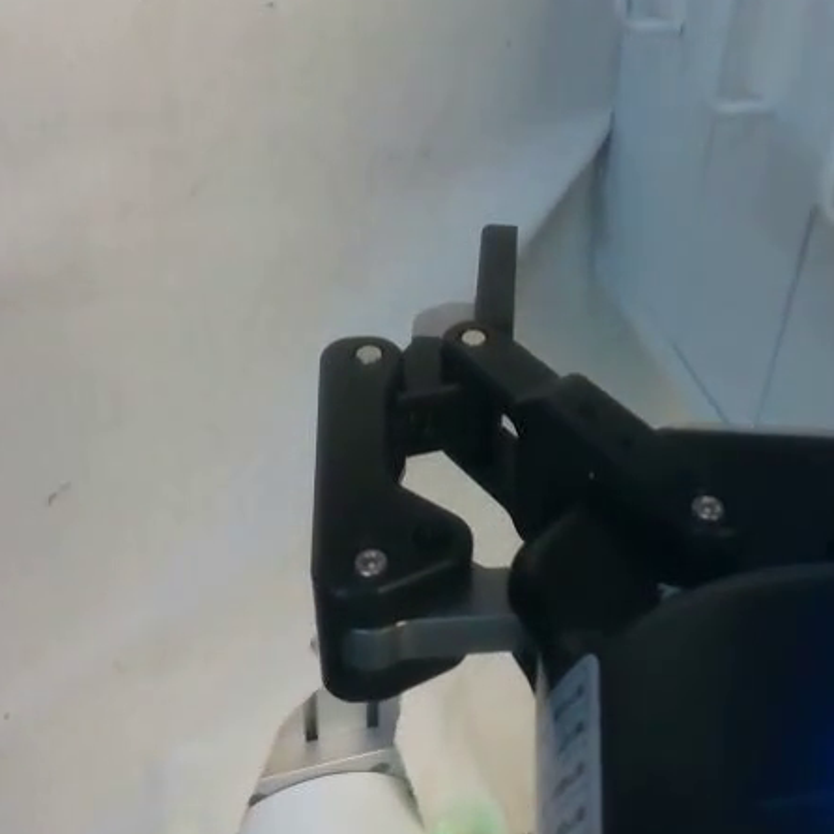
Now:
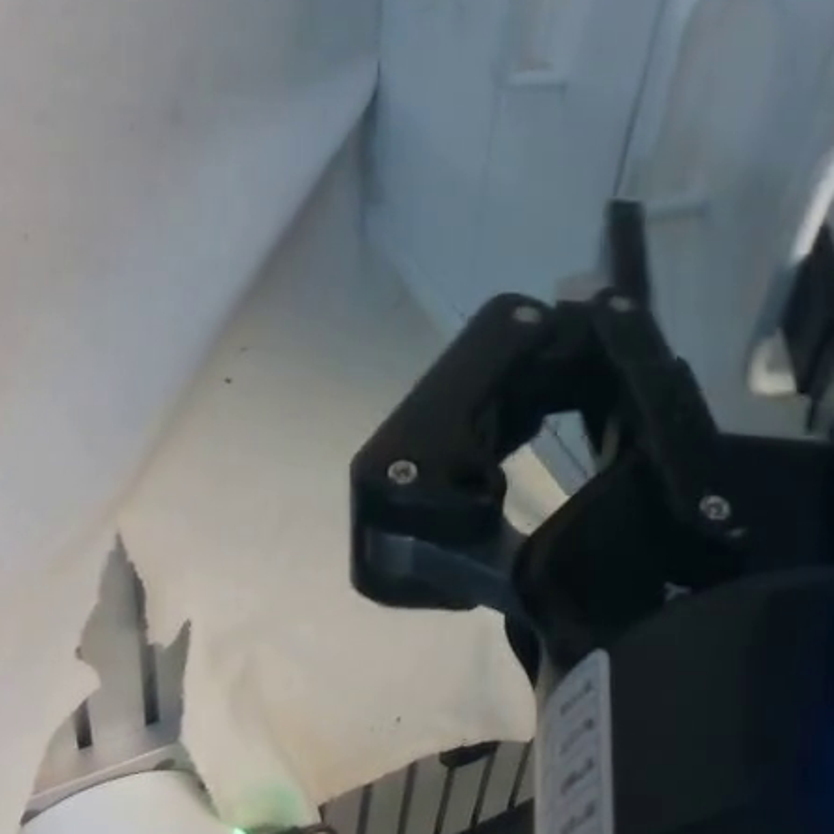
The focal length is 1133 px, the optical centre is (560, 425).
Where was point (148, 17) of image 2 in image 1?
[410, 65]
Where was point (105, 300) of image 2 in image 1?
[357, 318]
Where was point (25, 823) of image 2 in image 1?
[252, 805]
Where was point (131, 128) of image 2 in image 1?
[389, 163]
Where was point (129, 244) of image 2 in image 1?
[381, 268]
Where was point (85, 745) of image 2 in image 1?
[311, 738]
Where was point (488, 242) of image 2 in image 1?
[698, 270]
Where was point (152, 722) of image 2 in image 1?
[372, 726]
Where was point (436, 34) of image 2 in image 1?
[663, 77]
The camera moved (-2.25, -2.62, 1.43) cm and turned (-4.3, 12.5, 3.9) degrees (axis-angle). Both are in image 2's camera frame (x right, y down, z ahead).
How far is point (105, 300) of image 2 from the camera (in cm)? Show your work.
Match in image 1: (357, 318)
Lens distortion: small
Corrected for the turn = (357, 318) rotated by (4.3, -12.5, -3.9) degrees = (73, 245)
Shift in y = 245 − 300 = -55 px
Pixels from centre = 245 − 425 = -180 px
Depth = (focal length × move down − pixels from centre × move ahead) ÷ shift = (1133 × (-2.62) − (-180) × 1.43) ÷ (-55) = (-2968.46 − (-257.4)) ÷ (-55) = -2711.06 ÷ (-55) = 49.3 cm
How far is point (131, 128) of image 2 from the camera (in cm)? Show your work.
Match in image 1: (389, 163)
Lens distortion: small
Corrected for the turn = (389, 163) rotated by (4.3, -12.5, -3.9) degrees = (94, 74)
Shift in y = 74 − 128 = -54 px
Pixels from centre = 74 − 425 = -351 px
Depth = (focal length × move down − pixels from centre × move ahead) ÷ shift = (1133 × (-2.62) − (-351) × 1.43) ÷ (-54) = (-2968.46 − (-501.93)) ÷ (-54) = -2466.53 ÷ (-54) = 45.7 cm
